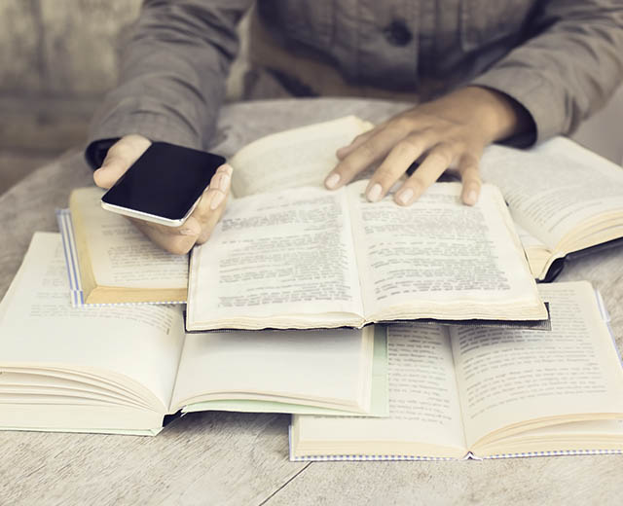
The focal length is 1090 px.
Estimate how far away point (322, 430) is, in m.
0.731
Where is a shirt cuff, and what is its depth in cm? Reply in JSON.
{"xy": [529, 100], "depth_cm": 101.7}
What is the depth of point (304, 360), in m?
0.759
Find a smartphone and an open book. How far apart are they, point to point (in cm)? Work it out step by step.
Smartphone: pixel (163, 184), depth ≈ 83.4 cm
Open book: pixel (359, 263), depth ≈ 80.4 cm
Gap across the image ≈ 16.1 cm
Depth gap = 83.4 − 80.4 = 3.0 cm
Straight-line distance = √(gap across the image² + depth gap²) = √(16.1² + 3.0²) = 16.4 cm
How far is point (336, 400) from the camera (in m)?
0.733
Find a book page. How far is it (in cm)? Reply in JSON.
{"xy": [278, 368], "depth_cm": 75.3}
